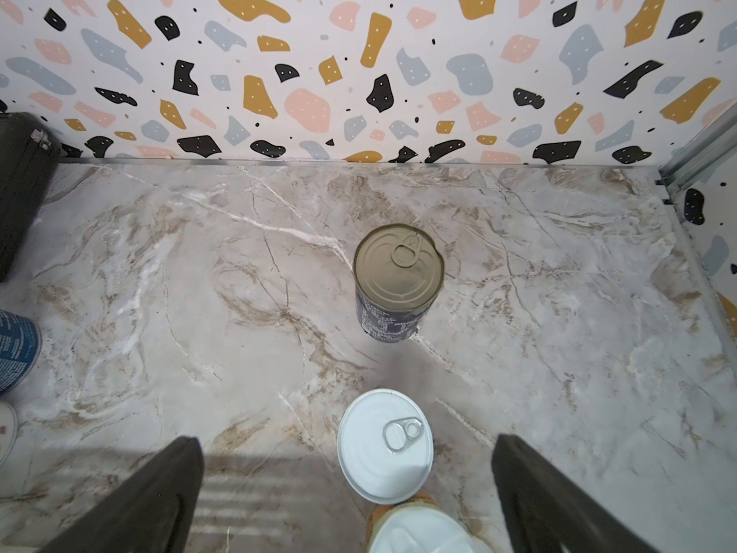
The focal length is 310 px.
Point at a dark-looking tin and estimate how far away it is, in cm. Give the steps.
Position in the image: (400, 263)
Endpoints: (355, 283), (442, 283)
Apparent span = 442 - 355 = 87 px
True span ≈ 6.8 cm
Distance from the camera = focal length × true span / apparent span = 310 × 6.8 / 87 = 24.2 cm
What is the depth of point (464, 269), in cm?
36.3
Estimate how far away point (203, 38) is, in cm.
32.6
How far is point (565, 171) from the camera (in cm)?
41.3
